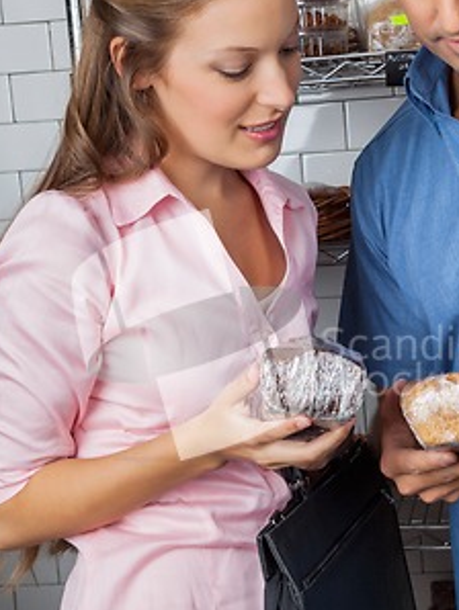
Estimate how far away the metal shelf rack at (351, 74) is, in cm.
242.4
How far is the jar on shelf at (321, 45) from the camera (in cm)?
243.0
